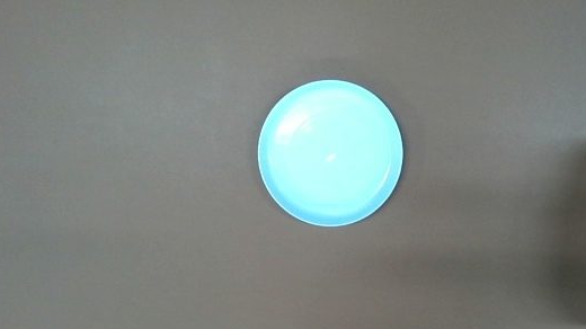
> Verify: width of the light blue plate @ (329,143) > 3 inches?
yes
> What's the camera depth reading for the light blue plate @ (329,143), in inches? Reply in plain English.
I'd say 22.5 inches.
